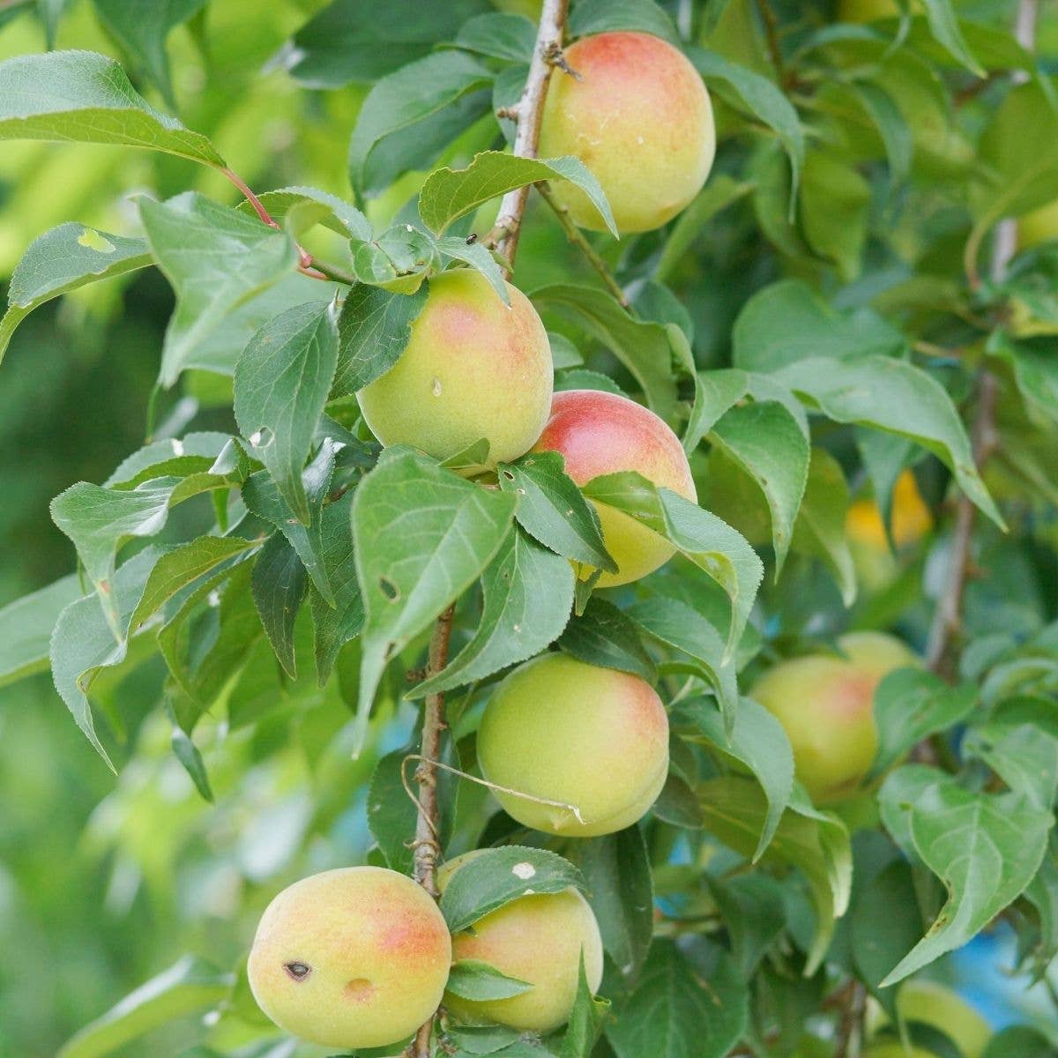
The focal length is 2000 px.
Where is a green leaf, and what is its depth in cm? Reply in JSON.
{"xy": [416, 552], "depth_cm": 37.9}
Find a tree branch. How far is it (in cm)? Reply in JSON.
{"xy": [443, 629], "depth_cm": 45.4}
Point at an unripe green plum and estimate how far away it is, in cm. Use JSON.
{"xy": [351, 957], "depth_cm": 41.4}
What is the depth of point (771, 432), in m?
0.500
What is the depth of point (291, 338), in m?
0.419
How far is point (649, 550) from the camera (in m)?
0.443
